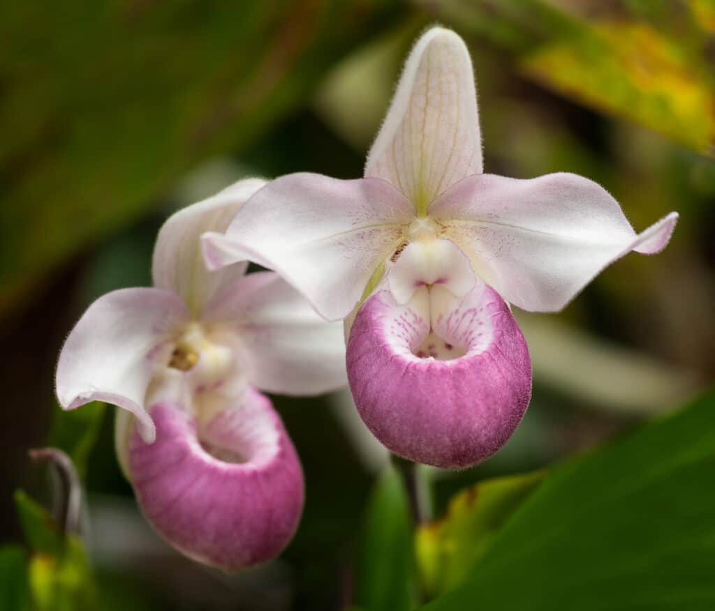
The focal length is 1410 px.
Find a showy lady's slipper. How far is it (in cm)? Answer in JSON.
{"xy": [436, 263], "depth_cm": 21.9}
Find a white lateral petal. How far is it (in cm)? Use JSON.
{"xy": [541, 235], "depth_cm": 21.9}
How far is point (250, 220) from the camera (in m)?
0.206
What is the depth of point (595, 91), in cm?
32.1
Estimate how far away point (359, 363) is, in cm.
20.6
